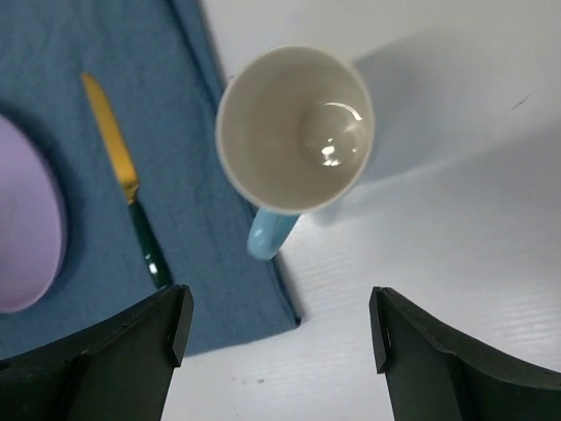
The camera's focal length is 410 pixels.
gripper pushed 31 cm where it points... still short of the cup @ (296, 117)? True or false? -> false
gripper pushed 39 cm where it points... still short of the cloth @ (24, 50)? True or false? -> false
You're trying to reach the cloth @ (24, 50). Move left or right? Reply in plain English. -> The lateral correction needed for the cloth @ (24, 50) is to the left.
